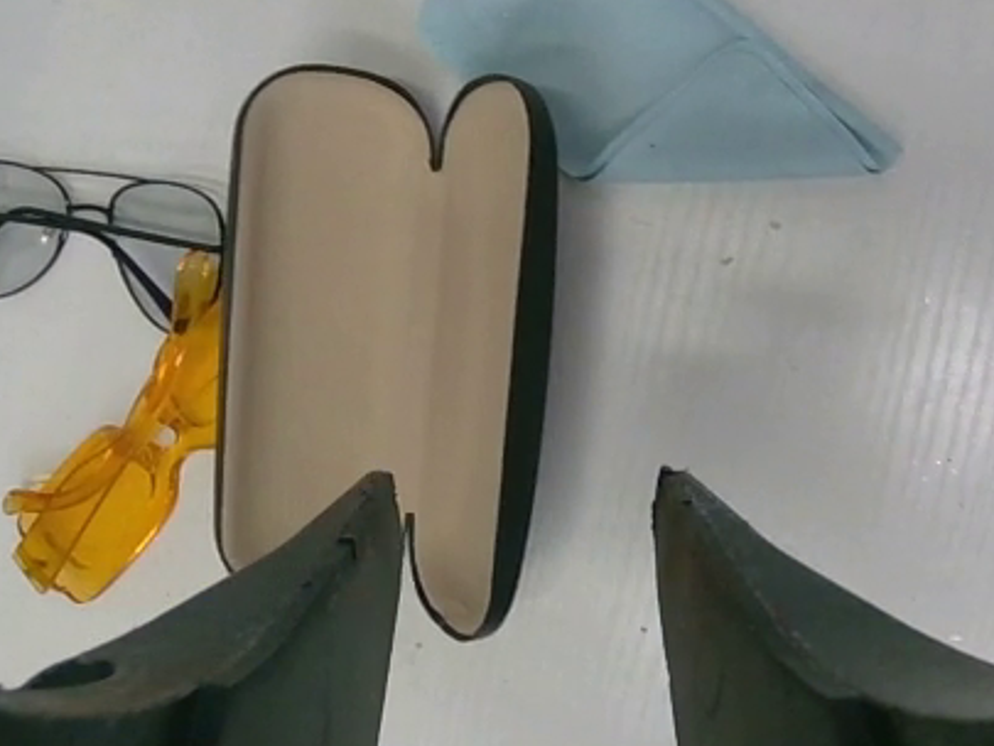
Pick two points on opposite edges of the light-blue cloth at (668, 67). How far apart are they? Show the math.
Actual size ~ 6.5 cm
Edge pixels: (574, 179), (723, 2)
Size in the image = sqrt((723 - 574)**2 + (179 - 2)**2) = 231 px
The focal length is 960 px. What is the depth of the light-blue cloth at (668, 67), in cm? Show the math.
Depth = focal length * actual size / size in the image = 960 * 6.5 / 231 = 27.0 cm
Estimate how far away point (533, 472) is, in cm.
26.0
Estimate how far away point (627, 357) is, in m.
0.291
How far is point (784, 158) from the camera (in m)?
0.270
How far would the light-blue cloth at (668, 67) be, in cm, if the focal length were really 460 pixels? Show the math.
Depth = focal length * actual size / size in the image = 460 * 6.5 / 231 = 12.9 cm
